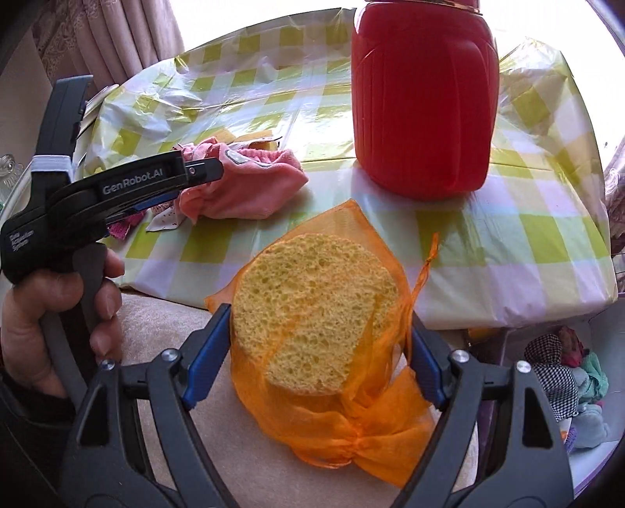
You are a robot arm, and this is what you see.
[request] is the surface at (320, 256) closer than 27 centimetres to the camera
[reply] Yes
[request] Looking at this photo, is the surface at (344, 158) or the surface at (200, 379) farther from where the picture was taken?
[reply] The surface at (344, 158)
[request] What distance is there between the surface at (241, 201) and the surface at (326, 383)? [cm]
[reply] Approximately 17.1 centimetres
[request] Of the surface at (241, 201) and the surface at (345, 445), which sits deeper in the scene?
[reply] The surface at (241, 201)
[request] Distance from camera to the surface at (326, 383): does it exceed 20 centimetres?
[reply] No
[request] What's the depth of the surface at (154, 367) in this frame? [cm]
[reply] Approximately 6.1 centimetres
